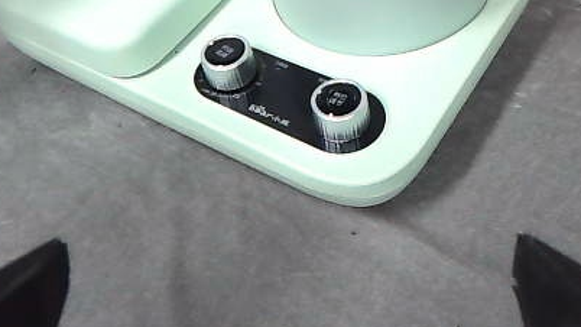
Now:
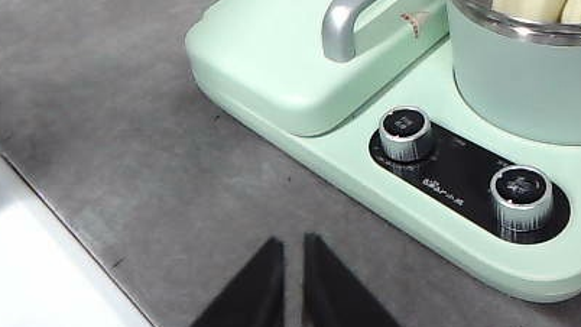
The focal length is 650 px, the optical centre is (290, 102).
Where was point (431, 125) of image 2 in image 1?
[252, 50]
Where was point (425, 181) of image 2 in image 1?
[252, 107]
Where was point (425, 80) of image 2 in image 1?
[245, 6]
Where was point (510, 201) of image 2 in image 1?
[331, 115]
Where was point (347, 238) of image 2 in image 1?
[183, 175]
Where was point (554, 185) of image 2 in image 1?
[369, 94]
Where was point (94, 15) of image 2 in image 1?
out of view
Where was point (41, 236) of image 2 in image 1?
out of view
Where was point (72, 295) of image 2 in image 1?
out of view
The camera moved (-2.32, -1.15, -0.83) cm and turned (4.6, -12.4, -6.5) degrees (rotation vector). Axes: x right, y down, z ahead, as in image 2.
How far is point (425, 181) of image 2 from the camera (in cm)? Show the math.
In image 1: (252, 107)
Lens distortion: small
Corrected for the turn = (252, 107) rotated by (-4.6, 12.4, 6.5) degrees = (390, 163)
Disparity in x = 390 − 425 = -35 px
Pixels from centre = 390 − 290 = 100 px
Depth = (focal length × move right − pixels from centre × move ahead) / disparity = (650 × (-2.32) − 100 × (-0.83)) / (-35) = (-1508 − (-83)) / (-35) = -1425 / (-35) = 40.7 cm
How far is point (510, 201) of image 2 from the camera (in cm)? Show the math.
In image 1: (331, 115)
Lens distortion: small
Corrected for the turn = (331, 115) rotated by (-4.6, 12.4, 6.5) degrees = (472, 182)
Disparity in x = 472 − 510 = -38 px
Pixels from centre = 472 − 290 = 182 px
Depth = (focal length × move right − pixels from centre × move ahead) / disparity = (650 × (-2.32) − 182 × (-0.83)) / (-38) = (-1508 − (-151.06)) / (-38) = -1356.94 / (-38) = 35.7 cm
